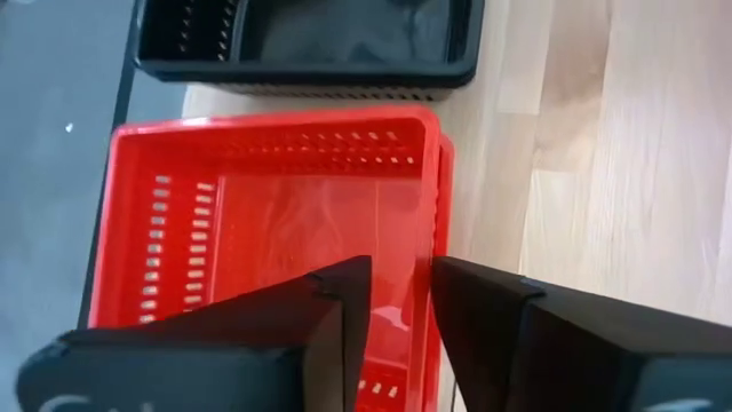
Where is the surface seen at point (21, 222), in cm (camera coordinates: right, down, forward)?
(-142.5, 5.4, 149.8)

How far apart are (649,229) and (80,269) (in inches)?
66.06

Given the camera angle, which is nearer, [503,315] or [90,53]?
[503,315]

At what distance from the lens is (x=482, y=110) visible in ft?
1.134

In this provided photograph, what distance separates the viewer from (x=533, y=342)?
0.060 meters

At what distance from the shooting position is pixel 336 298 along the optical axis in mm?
65

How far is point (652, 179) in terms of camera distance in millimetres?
294

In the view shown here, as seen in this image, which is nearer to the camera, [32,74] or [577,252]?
[577,252]

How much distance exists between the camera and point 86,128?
1479 mm

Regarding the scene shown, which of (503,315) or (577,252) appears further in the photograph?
(577,252)

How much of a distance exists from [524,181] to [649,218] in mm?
98

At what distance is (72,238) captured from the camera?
1.390 m

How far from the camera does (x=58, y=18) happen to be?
5.451 ft

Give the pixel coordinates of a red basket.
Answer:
(264, 218)

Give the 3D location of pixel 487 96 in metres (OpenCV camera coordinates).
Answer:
(0.111, -0.105, 0.345)

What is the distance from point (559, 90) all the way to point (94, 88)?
1799mm

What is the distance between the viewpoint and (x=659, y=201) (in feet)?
0.955

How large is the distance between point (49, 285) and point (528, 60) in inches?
69.51
